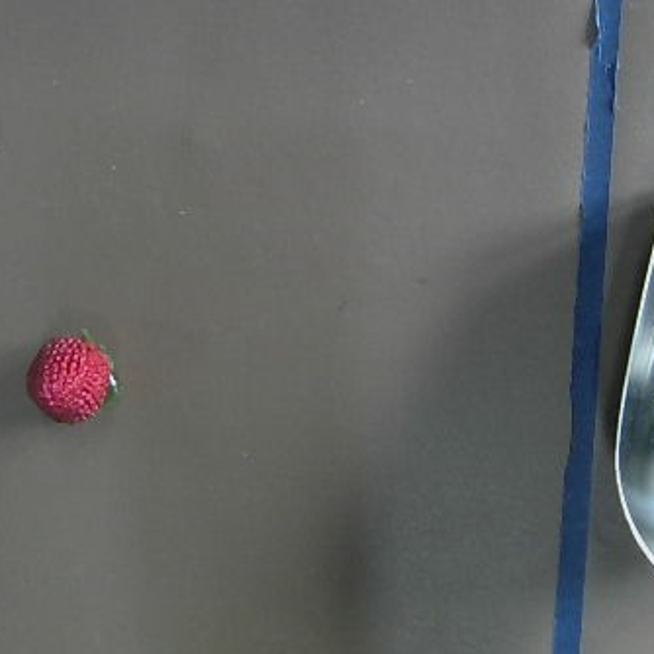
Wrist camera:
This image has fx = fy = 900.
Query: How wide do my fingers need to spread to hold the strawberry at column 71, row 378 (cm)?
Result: Approximately 3.1 centimeters.
